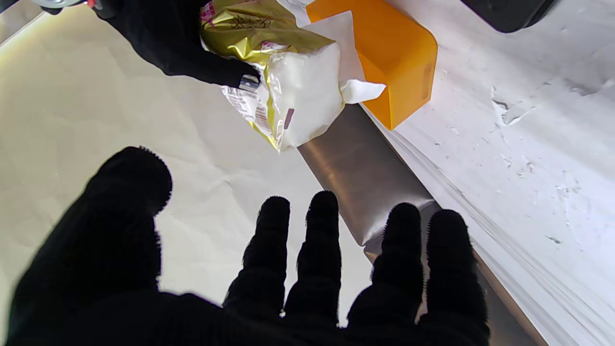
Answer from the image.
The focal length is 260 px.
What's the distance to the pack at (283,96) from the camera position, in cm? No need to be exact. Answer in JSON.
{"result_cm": 20}
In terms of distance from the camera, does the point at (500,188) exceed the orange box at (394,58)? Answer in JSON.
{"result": true}
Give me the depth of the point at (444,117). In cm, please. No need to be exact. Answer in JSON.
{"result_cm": 32}
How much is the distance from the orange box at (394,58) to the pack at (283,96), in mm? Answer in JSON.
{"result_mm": 122}
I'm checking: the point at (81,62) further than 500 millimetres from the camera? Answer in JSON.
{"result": true}
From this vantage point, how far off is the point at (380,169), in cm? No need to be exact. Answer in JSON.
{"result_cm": 60}
